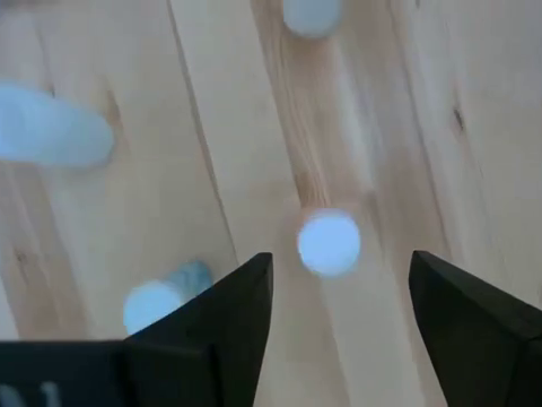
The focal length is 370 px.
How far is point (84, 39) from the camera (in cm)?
21.0
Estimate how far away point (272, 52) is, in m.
0.213
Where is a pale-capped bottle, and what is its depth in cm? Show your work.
Position in the image: (329, 243)
Endpoints: (297, 243), (360, 243)
Apparent size = 360 − 297 = 63 px
Real size ≈ 2.7 cm
Depth = focal length × real size ÷ apparent size = 370 × 2.7 ÷ 63 = 15.9 cm
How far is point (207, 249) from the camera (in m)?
0.216
